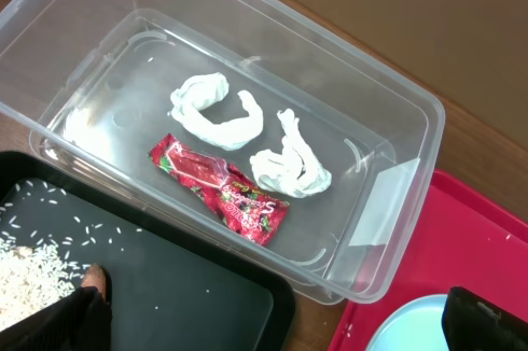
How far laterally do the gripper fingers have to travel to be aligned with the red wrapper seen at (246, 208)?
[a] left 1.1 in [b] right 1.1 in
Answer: a
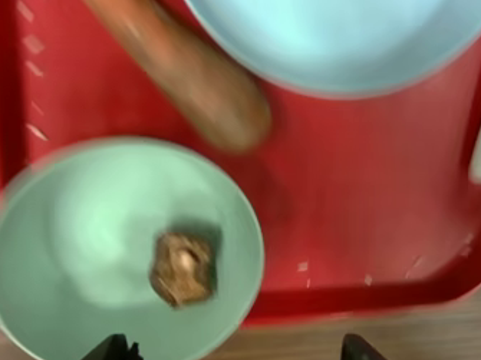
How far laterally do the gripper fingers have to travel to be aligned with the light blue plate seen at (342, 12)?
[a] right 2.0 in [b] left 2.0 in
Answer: a
